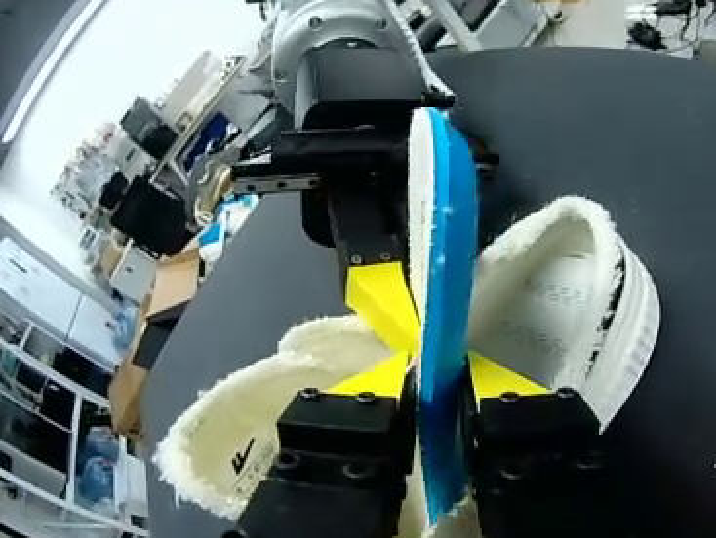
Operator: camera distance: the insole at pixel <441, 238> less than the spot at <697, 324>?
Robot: Yes
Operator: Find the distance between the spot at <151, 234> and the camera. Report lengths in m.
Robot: 3.255 meters.
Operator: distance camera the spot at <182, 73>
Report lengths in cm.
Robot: The depth is 382.8 centimeters.
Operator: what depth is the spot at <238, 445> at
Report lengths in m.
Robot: The depth is 0.119 meters.
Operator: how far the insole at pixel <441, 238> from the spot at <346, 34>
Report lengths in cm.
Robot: Roughly 19.7 centimeters.
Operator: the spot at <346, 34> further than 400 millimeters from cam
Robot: No
